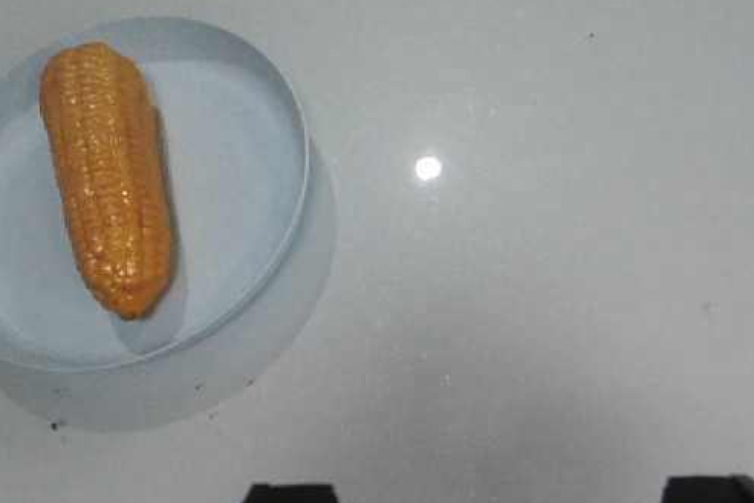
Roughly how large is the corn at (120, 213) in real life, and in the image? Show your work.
Actual span ~ 12.9 cm
Edges: (83, 44), (142, 314)
Apparent span = sqrt((142 - 83)**2 + (314 - 44)**2) = 276 px
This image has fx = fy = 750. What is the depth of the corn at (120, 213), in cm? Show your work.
Distance = focal length * actual span / apparent span = 750 * 12.9 / 276 = 35.1 cm
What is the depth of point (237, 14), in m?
0.400
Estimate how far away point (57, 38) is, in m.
0.381
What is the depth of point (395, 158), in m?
0.362
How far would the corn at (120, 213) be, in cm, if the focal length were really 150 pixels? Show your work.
Distance = focal length * actual span / apparent span = 150 * 12.9 / 276 = 7.0 cm
